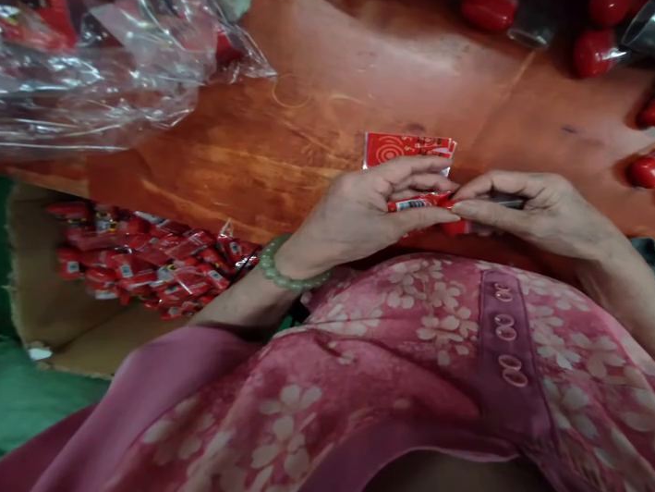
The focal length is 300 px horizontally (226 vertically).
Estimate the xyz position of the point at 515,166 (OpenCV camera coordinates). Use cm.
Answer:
(16.2, -9.1, 22.0)

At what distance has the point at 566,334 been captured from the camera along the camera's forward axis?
17.1cm

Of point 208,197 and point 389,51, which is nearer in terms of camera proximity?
point 389,51

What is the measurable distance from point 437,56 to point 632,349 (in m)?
0.31

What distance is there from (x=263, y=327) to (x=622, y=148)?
1.219ft

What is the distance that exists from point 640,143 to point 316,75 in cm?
28.1

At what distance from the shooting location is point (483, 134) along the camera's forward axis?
21.3cm

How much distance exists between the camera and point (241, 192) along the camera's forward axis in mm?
291

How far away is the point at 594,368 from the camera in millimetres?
149

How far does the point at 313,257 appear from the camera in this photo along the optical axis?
0.20 metres

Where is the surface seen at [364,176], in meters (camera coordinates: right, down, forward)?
(0.023, -0.056, 0.178)

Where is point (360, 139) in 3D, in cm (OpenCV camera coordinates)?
(2.7, -11.7, 23.8)

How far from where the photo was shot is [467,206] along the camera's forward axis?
7.23 inches

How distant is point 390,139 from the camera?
225 mm

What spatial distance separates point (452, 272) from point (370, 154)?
0.471ft

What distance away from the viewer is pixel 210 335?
0.24 m

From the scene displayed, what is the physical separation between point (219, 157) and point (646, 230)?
40.6cm

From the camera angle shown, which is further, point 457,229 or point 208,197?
point 208,197

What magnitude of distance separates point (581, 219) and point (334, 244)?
0.519ft

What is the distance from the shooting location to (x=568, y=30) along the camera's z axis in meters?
0.15
